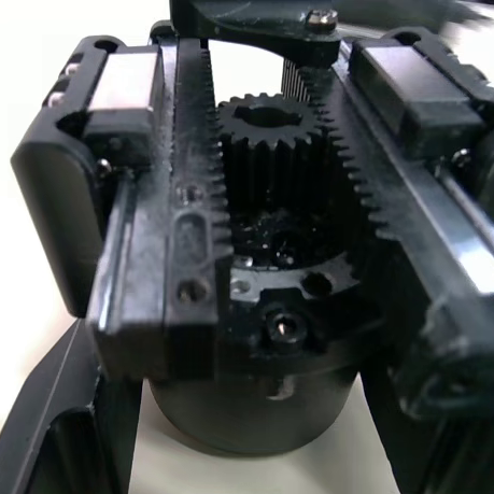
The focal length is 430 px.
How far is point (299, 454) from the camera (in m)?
0.084
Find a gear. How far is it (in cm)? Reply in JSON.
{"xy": [272, 145], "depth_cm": 6.0}
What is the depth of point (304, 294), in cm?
5.6
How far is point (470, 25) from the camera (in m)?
0.387
